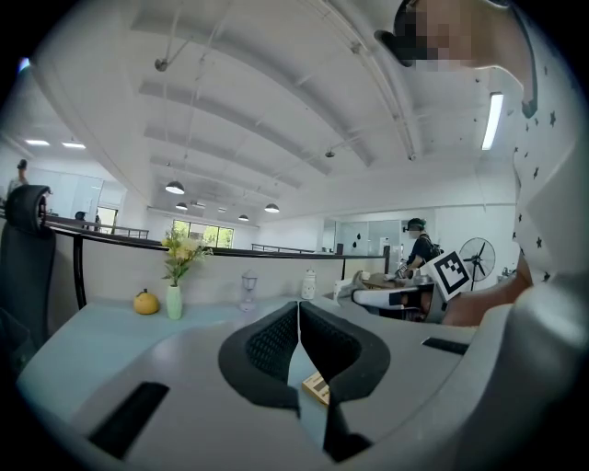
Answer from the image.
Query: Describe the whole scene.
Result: A fisheye view shows a gripper with dark, textured fingers over a pale table in a large white room with hanging lamps. A vase of flowers and a few small items stand along the back of the table, in front of a low partition. A person in dark clothing and headgear is in the background, near a standing fan, and another person is partly visible close by on the right.
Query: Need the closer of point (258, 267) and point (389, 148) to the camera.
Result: Going with point (258, 267).
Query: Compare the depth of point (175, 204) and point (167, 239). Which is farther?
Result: Point (175, 204), I'd say.
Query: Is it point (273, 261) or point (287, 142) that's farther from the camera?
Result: The more distant is point (287, 142).
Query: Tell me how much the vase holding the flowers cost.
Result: The photo doesn't show what the vase cost, so I can't tell.
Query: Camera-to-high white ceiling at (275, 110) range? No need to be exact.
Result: I'd say 7 ft.
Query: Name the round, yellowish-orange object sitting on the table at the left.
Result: A small pumpkin, possibly decorative.
